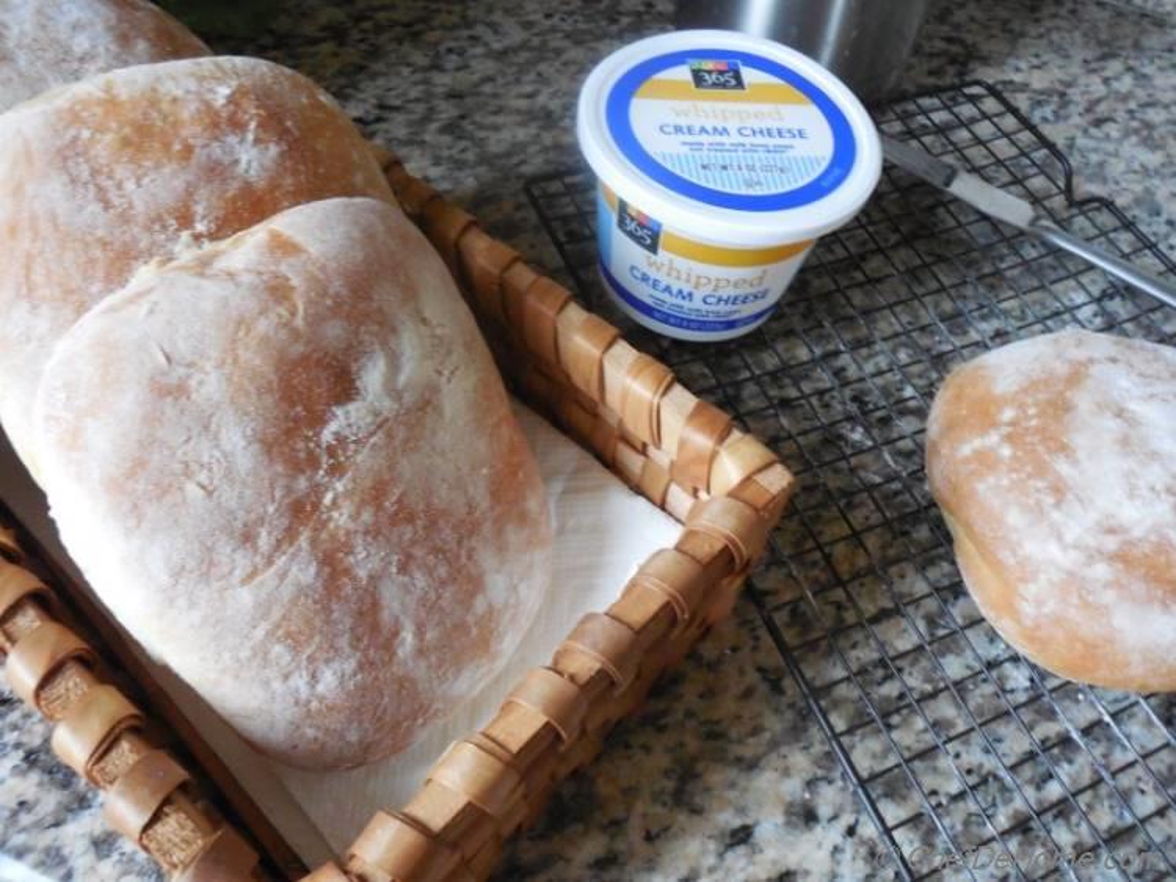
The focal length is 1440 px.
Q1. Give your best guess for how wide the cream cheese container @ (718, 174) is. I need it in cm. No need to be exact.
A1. Just about 12cm.

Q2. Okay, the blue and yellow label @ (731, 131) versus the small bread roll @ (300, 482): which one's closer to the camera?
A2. The small bread roll is nearer the lens.

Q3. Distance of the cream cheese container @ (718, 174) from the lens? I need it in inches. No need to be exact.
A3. That's 21in.

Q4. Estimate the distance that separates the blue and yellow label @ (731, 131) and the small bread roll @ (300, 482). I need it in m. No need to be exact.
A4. They're about 0.22m apart.

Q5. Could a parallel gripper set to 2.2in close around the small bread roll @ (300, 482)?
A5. no

